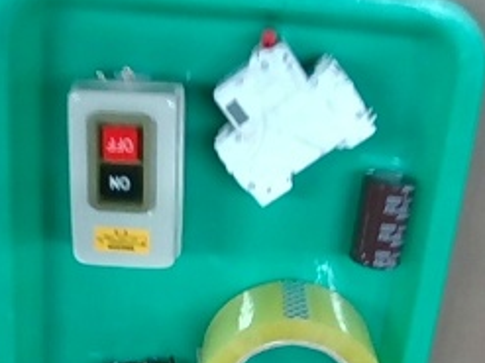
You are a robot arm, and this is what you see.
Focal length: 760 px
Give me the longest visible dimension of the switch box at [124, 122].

The longest side of the switch box at [124, 122] is approximately 9.8 cm.

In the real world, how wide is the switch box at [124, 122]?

A gripper closing on the switch box at [124, 122] needs an opening of about 5.8 cm.

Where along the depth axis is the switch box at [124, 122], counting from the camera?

The z-distance from the camera to the switch box at [124, 122] is 38.6 cm.

